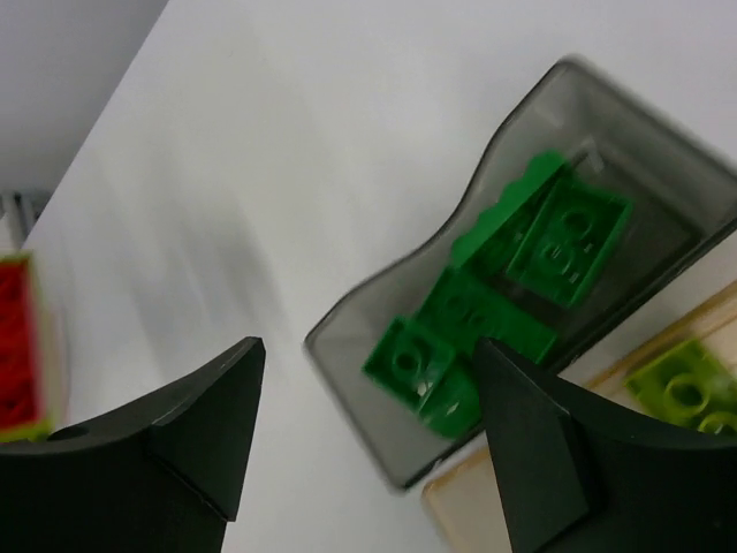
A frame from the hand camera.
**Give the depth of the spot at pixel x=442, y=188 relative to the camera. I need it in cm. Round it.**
25 cm

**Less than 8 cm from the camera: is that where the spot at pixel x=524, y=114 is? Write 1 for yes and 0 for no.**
0

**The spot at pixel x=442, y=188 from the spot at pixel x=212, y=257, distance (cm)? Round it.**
20 cm

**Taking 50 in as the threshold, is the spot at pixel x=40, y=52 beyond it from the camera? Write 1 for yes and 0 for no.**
0

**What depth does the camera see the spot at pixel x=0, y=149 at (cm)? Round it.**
55 cm

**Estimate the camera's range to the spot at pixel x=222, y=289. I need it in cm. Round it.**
34 cm

